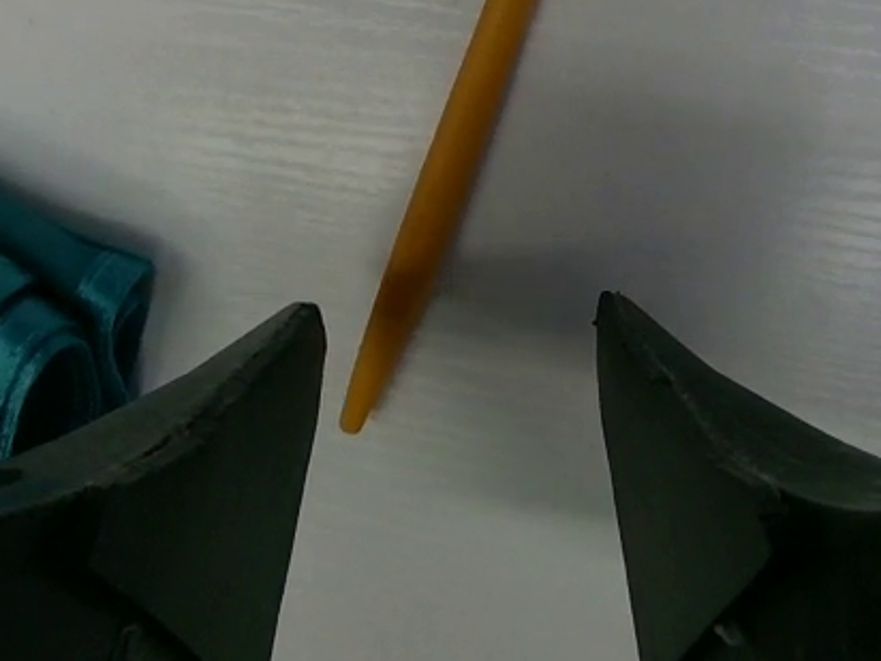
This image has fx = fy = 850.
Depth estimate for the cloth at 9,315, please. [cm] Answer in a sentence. Its depth is about 15.0 cm.
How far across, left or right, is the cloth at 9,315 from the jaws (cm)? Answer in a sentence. It comes to 8.0 cm to the left.
